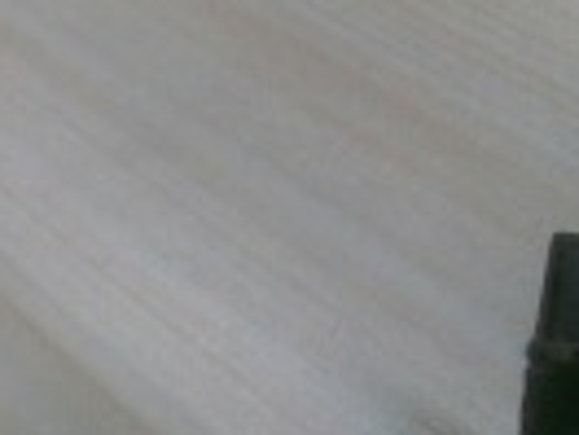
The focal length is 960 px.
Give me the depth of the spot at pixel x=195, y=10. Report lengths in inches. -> 6.2 inches.
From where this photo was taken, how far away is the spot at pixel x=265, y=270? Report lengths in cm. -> 13.5 centimeters.
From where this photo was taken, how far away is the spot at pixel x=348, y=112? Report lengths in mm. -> 148 millimeters.
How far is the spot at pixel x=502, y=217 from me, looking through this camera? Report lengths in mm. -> 141 millimeters.
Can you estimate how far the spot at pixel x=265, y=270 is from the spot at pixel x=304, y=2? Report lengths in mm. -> 48 millimeters.
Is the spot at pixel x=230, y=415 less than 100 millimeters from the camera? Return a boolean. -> False
